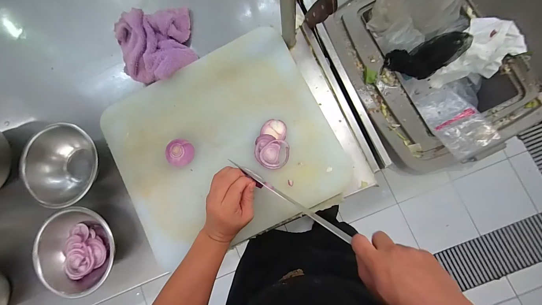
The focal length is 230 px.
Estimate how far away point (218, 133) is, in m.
0.404
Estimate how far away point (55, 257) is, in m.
0.397
